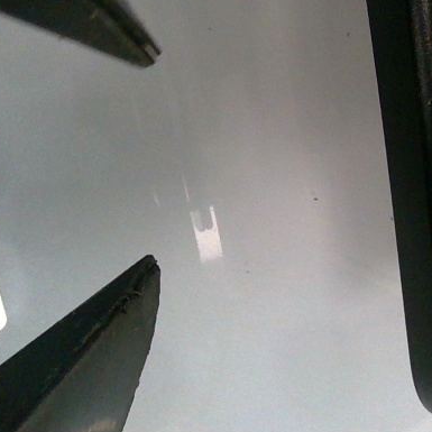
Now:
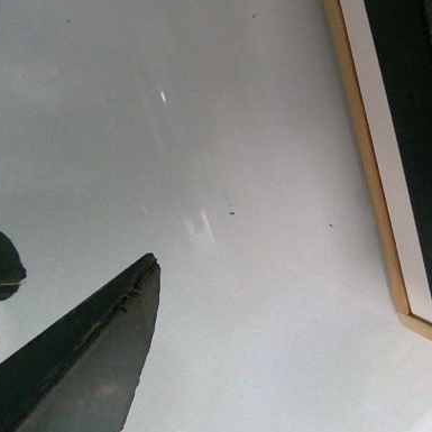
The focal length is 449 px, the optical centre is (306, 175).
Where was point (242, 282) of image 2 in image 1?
[330, 259]
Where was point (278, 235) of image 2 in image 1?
[362, 224]
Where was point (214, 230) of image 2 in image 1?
[315, 213]
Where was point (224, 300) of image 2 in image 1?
[315, 272]
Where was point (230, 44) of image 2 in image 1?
[344, 61]
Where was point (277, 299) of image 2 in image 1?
[354, 278]
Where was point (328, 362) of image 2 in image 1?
[386, 339]
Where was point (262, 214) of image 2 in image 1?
[351, 205]
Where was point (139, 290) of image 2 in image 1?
on the gripper
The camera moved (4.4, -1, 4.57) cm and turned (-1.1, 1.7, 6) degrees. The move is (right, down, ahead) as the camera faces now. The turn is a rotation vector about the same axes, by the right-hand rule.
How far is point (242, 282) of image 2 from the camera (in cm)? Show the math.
In image 1: (330, 259)
Lens distortion: small
Corrected for the turn = (330, 259) rotated by (1.1, -1.7, -6) degrees = (325, 248)
Disparity in x = 325 - 242 = 83 px
Pixels from centre = 325 - 306 = 19 px
Depth = (focal length * move right - pixels from centre * move ahead) / disparity = (449 * 4.4 - 19 * 4.57) / 83 = (1975.6 - 86.83) / 83 = 1888.77 / 83 = 22.8 cm
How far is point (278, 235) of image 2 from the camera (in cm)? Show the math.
In image 1: (362, 224)
Lens distortion: small
Corrected for the turn = (362, 224) rotated by (1.1, -1.7, -6) degrees = (353, 210)
Disparity in x = 353 - 278 = 75 px
Pixels from centre = 353 - 306 = 47 px
Depth = (focal length * move right - pixels from centre * move ahead) / disparity = (449 * 4.4 - 47 * 4.57) / 75 = (1975.6 - 214.79) / 75 = 1760.81 / 75 = 23.5 cm
